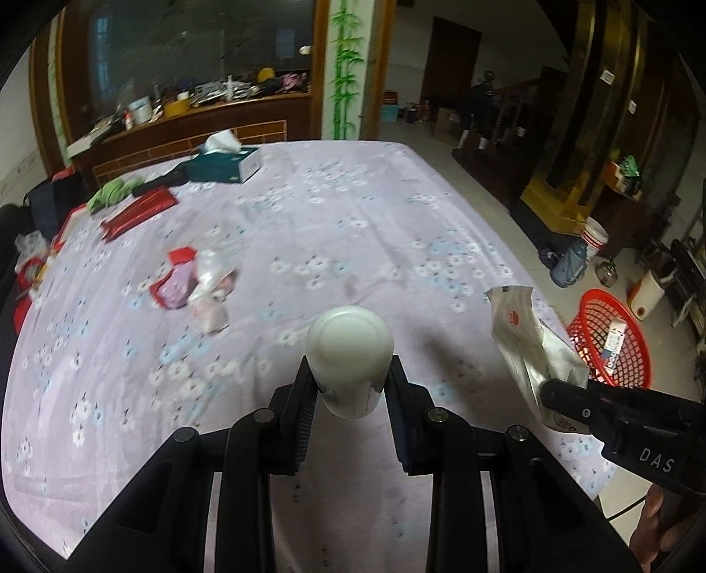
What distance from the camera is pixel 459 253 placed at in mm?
384

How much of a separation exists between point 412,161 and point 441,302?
0.452 meters

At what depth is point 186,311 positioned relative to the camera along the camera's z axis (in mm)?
278

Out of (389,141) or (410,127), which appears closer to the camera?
(389,141)

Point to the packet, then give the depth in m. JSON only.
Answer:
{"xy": [524, 335], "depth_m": 0.130}

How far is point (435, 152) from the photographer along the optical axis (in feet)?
9.342

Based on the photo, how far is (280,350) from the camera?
0.260 m

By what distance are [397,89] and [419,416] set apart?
4955 millimetres

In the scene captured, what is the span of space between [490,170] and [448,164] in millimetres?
482

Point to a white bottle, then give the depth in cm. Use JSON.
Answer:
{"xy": [350, 340], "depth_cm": 9.9}

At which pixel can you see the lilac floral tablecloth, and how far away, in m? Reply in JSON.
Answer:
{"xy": [353, 212], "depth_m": 0.432}

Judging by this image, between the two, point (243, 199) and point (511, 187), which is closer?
point (243, 199)

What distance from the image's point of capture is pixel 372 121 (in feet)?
3.365

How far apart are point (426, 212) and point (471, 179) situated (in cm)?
251.1

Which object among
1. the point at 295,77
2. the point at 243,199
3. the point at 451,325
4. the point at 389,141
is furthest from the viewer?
the point at 389,141

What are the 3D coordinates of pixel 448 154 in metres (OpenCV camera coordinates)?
(1.201, -1.722, 2.883)

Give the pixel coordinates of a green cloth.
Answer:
[110, 193]

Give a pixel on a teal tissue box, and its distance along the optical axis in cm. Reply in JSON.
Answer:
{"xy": [225, 165], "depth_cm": 44.8}

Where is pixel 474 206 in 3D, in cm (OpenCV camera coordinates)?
(103.6, -73.3, 204.0)

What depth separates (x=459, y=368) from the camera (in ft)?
0.852

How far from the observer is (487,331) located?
0.292 meters

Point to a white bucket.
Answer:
(594,238)

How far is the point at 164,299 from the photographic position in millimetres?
258
